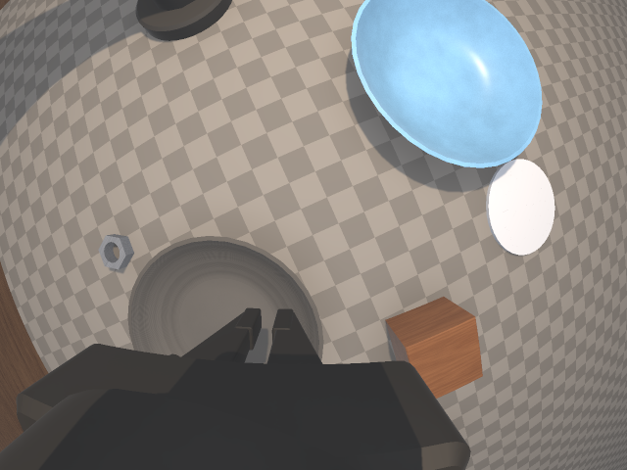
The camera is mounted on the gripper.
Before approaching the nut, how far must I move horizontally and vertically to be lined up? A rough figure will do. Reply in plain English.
15 centimeters left and 2 centimeters up in the gripper's frame.
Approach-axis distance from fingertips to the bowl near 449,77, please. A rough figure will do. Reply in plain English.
Approx. 8 centimeters.
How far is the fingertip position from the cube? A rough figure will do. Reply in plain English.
Close to 11 centimeters.
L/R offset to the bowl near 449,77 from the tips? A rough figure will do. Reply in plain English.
14 centimeters right to line up with the bowl near 449,77.
